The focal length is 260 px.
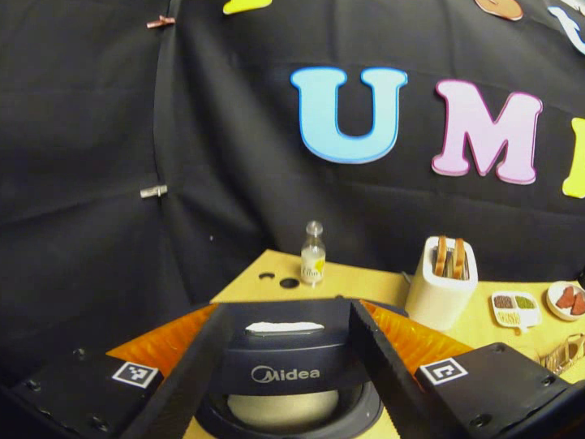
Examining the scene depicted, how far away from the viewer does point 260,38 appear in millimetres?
610

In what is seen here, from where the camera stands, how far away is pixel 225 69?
0.674 m

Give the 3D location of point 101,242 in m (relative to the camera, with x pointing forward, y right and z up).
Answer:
(0.627, -0.575, -0.093)

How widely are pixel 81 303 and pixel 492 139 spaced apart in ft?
4.240

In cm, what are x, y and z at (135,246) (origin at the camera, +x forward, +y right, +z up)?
(75.6, -52.3, -11.4)

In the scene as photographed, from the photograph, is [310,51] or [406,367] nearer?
[406,367]

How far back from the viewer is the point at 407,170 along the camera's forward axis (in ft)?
2.062

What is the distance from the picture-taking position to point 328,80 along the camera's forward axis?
1.999ft

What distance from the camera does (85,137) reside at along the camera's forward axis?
52.3 cm

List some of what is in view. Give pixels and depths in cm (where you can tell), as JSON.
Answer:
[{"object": "wire chopstick holder", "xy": [564, 355]}, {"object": "desk", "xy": [352, 281], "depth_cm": 67.3}, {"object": "rice cooker", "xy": [287, 387]}, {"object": "toaster", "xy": [442, 286], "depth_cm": 41.5}, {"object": "small bottle", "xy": [313, 253], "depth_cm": 63.1}]

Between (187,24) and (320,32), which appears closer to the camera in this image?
(320,32)

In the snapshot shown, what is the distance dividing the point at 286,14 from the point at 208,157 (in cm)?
59.5

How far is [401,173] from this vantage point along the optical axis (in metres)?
0.637

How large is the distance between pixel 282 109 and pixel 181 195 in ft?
1.573

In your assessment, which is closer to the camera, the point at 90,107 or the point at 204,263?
the point at 90,107

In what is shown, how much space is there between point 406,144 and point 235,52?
2.024ft

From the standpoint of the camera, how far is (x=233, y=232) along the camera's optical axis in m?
0.844

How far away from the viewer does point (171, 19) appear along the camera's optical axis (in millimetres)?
612
